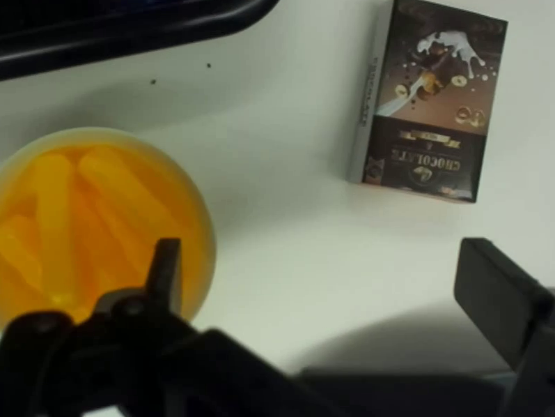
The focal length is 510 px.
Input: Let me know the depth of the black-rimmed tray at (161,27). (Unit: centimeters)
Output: Looks like 17.8 cm.
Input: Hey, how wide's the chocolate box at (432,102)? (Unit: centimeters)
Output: Just about 5.3 cm.
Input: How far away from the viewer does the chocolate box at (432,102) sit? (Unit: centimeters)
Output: Approximately 20.8 cm.
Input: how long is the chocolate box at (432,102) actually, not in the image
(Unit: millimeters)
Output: Estimated 76 mm.
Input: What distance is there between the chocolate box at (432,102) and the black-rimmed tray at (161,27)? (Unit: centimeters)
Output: 11.3 cm
